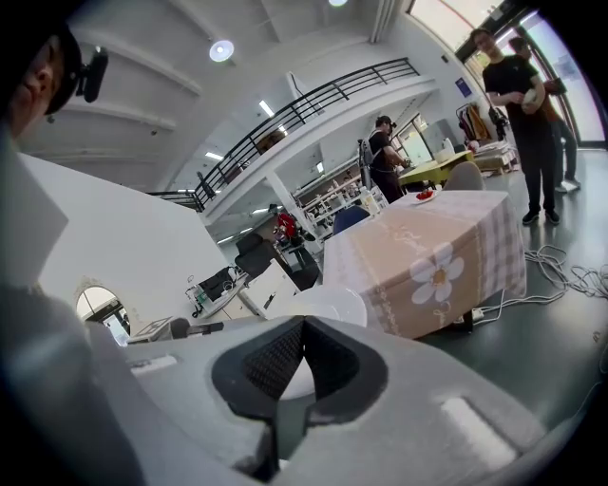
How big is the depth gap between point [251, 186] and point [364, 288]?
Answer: The front-to-back separation from point [364, 288] back to point [251, 186] is 9.8ft.
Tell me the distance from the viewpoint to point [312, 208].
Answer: Along the camera's viewing axis, point [312, 208] is 12.1ft out.
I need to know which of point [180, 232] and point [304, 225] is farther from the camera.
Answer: Comparing point [180, 232] with point [304, 225], the object at greater depth is point [304, 225].
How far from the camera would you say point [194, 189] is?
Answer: The camera sees point [194, 189] at a depth of 13.1ft.
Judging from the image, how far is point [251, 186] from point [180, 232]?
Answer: The distance from point [251, 186] to point [180, 232] is 7.4ft.
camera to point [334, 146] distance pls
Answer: From the lens, point [334, 146] is about 12.1ft away.
